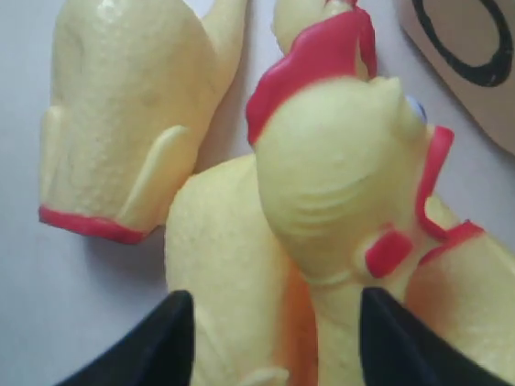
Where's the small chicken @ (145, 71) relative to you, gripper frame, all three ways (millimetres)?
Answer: 55 mm to the left, 56 mm up and 100 mm forward, relative to the hand.
